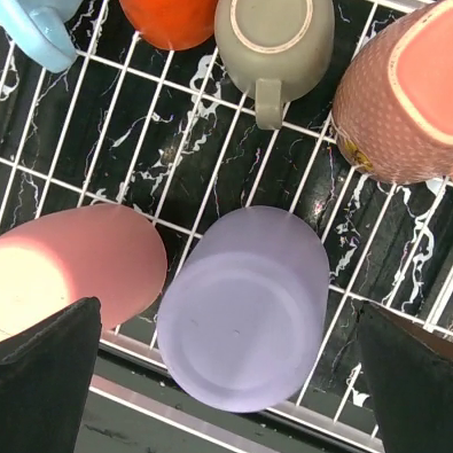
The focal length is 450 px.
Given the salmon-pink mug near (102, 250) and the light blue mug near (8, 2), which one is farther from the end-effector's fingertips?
light blue mug
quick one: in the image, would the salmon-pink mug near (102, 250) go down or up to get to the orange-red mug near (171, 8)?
up
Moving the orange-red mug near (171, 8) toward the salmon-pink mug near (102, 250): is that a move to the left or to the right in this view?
left
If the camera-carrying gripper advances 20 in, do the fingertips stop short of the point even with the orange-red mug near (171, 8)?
no
